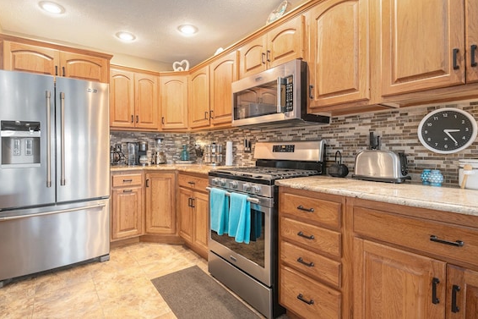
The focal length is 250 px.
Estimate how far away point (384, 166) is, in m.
1.65
